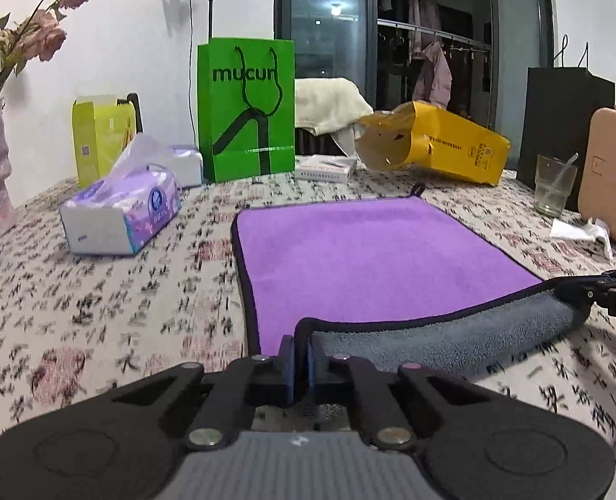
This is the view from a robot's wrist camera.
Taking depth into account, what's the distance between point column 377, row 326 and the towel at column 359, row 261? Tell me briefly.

0.102 m or so.

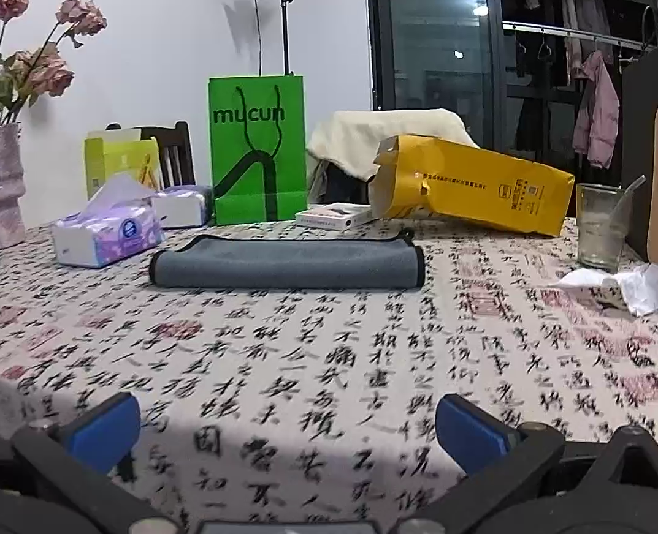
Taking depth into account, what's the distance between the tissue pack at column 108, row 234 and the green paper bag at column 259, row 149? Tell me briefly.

0.334 m or so.

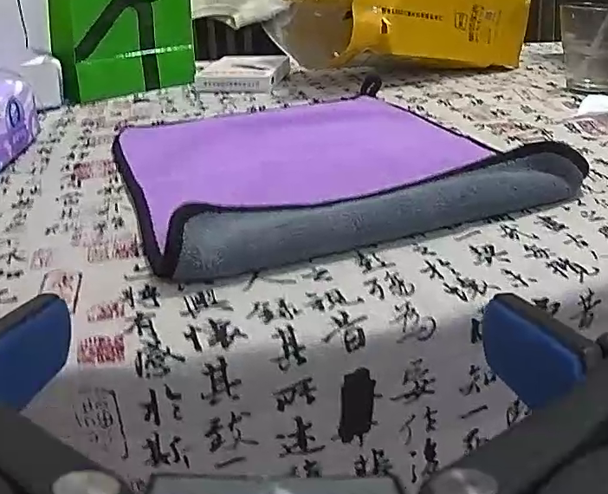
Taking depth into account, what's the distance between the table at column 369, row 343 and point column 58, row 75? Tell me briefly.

0.572 m or so.

